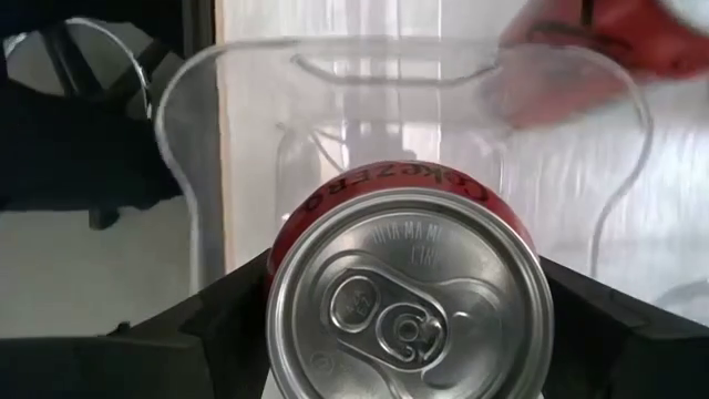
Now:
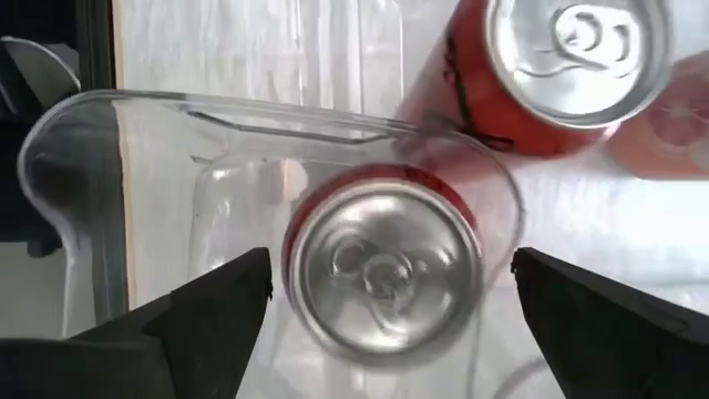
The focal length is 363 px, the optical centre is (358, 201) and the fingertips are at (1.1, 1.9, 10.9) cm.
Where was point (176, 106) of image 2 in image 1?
[283, 56]
